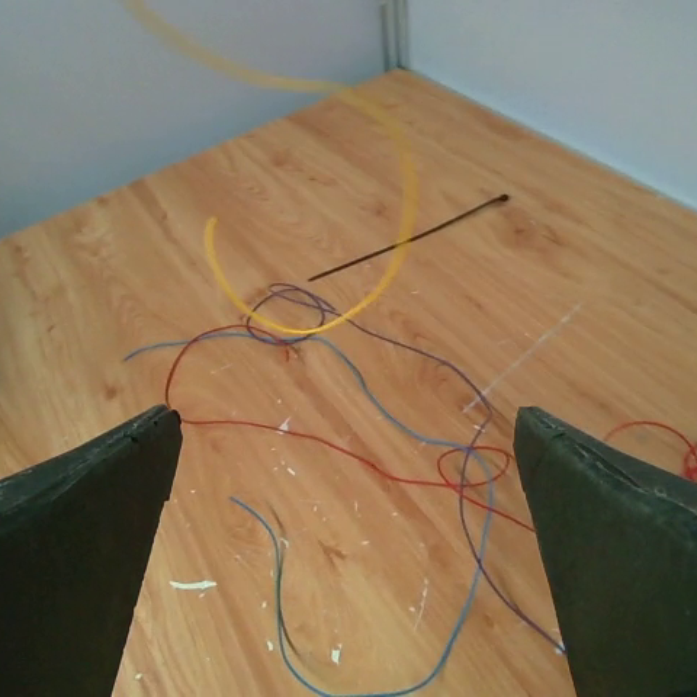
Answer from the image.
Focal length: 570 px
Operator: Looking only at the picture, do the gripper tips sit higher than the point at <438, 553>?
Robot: Yes
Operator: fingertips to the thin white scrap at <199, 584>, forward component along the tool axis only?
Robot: 4.5 cm
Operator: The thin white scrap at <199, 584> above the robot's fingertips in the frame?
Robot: No
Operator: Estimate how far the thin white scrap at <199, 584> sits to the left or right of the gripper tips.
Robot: Left by 9.8 cm
